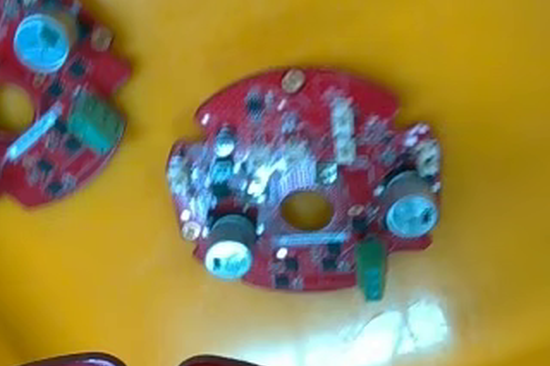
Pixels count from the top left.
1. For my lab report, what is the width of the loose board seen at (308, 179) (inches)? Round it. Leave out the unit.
4
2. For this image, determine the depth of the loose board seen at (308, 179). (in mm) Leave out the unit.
227
